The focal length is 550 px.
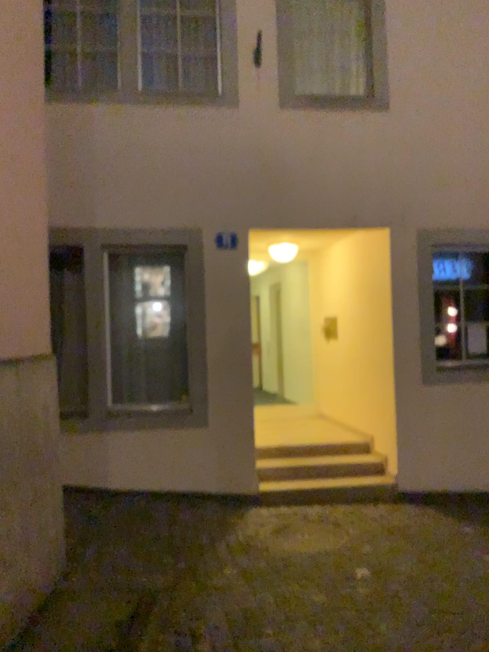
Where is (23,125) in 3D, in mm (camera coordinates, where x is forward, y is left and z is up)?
(3092, 1244, 1095)

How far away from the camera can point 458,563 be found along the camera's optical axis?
12.5 feet

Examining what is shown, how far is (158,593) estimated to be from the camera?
130 inches

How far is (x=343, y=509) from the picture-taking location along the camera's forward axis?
497 cm

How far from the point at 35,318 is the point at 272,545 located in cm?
239

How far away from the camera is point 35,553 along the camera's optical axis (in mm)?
3100

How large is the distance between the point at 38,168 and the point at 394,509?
4082 mm

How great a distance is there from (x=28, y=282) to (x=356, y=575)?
2740 mm

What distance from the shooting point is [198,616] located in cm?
302

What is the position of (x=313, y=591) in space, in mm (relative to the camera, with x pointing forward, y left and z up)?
(3318, -423, -1647)

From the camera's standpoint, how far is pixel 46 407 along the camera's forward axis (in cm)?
333

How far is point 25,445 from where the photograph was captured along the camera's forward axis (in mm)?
2980

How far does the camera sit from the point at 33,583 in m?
3.05

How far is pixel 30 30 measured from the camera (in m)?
3.30

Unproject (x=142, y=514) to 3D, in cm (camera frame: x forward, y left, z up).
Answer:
(467, 86, -167)
